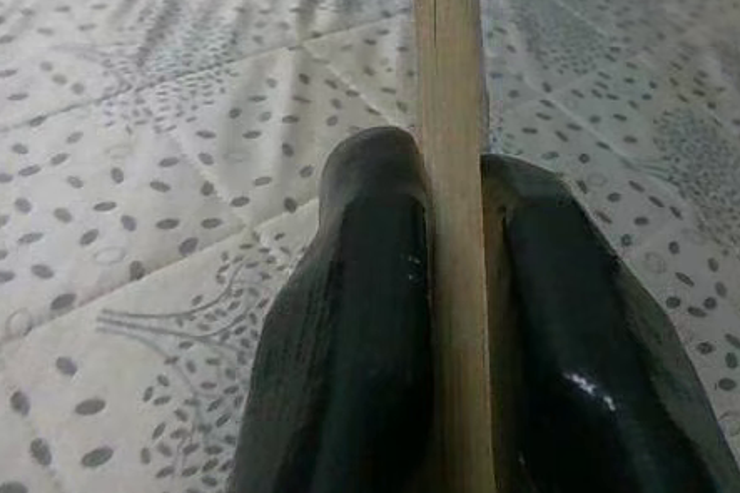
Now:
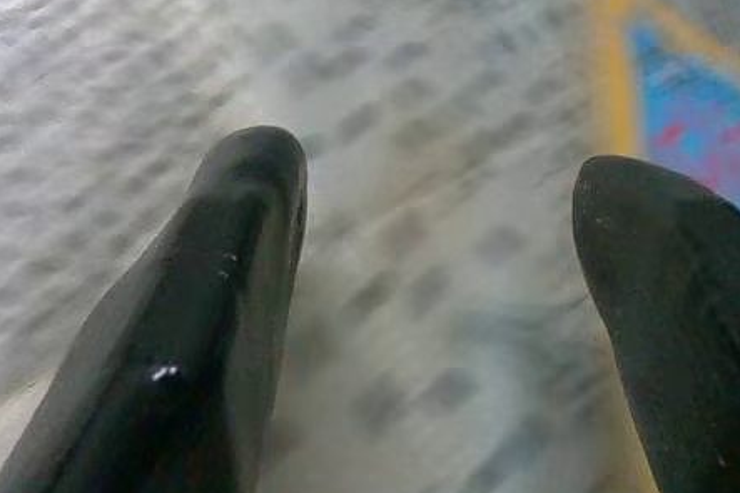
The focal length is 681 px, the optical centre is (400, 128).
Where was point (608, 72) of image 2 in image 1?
hidden
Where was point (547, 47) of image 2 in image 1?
hidden
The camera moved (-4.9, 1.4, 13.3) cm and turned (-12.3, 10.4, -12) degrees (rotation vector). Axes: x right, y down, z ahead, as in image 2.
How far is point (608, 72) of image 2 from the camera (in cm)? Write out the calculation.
Match in image 1: hidden, so can't triangulate
Depth ≈ 19.6 cm
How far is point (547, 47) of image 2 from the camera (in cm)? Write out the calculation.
Match in image 1: hidden, so can't triangulate
Depth ≈ 18.7 cm
